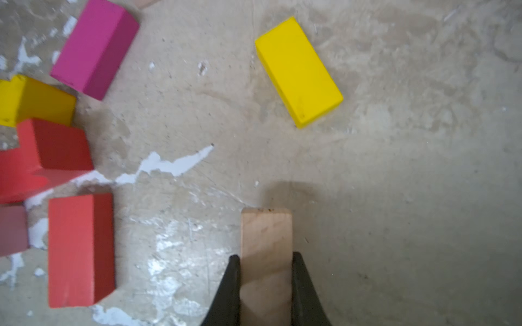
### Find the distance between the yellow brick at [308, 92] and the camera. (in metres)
0.107 metres

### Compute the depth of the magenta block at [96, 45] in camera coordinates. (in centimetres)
12.2 centimetres

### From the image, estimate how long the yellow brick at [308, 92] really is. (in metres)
0.058 metres

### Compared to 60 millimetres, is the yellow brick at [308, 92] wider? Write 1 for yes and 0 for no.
0

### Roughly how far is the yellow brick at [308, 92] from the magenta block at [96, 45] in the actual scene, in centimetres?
14.2 centimetres

